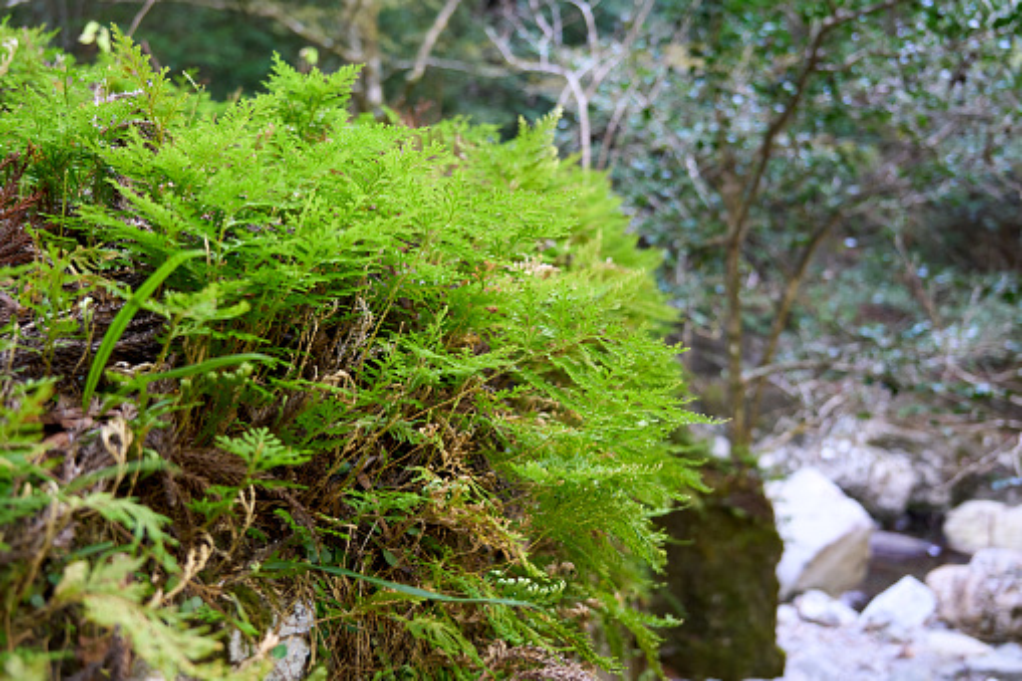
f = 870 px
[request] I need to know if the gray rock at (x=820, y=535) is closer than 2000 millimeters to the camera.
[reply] No.
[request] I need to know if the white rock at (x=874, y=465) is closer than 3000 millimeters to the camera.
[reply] No.
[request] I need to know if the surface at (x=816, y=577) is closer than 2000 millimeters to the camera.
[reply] No.
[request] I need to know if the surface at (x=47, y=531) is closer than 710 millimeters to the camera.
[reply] No.
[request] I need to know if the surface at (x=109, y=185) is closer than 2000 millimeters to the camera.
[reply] Yes.
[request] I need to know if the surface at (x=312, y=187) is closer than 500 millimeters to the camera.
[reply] No.
